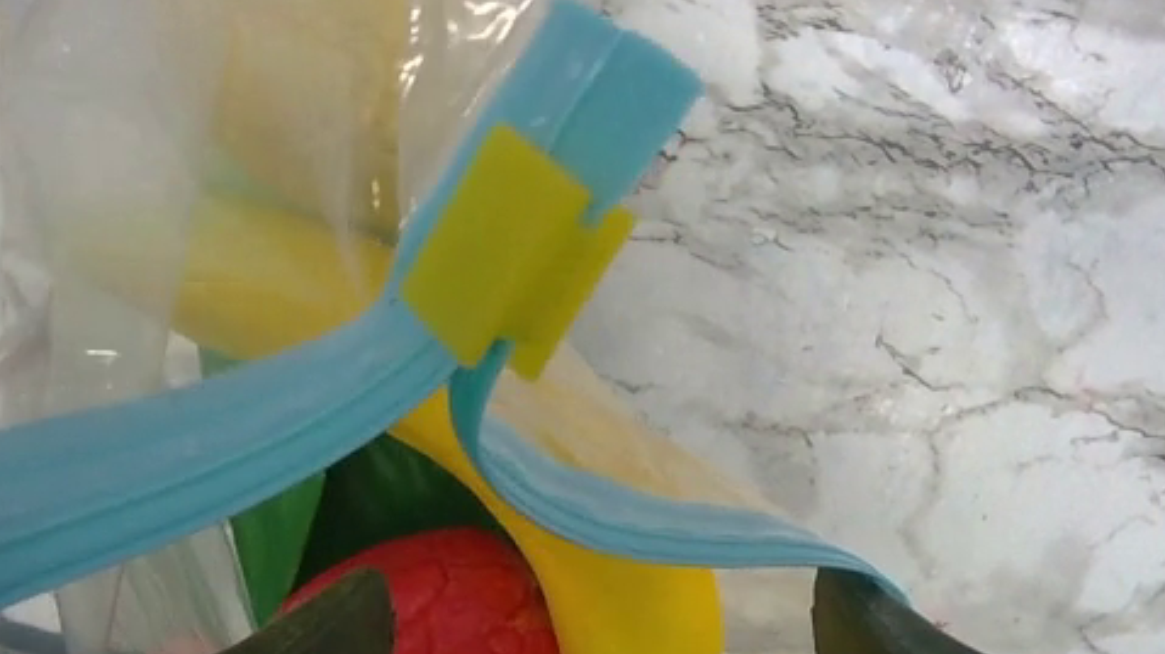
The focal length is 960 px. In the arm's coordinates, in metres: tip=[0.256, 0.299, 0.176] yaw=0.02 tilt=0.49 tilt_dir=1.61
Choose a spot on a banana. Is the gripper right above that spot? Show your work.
Banana: pixel (638, 604)
Spot straight below the gripper: (623, 333)
Error right in the image: about 0.005 m
Error up in the image: about -0.027 m
Image right, in the arm's axes = (cos(yaw), sin(yaw)) = (cos(0.02), sin(0.02)) = (1.000, 0.020)
Image up, in the arm's axes = (-sin(yaw), cos(yaw)) = (-0.020, 1.000)
Move = error right * image right + error up * image up = 0.005 * (1.000, 0.020) + (-0.027) * (-0.020, 1.000) = (0.006, -0.027) m
Target = tip + move = (0.256, 0.299) + (0.006, -0.027) = (0.262, 0.272) m
Length of the move = sqrt(0.006^2 + (-0.027)^2) = 0.028 m
Lined up (within 0.02 m)? 0.028 >= 0.02, so no
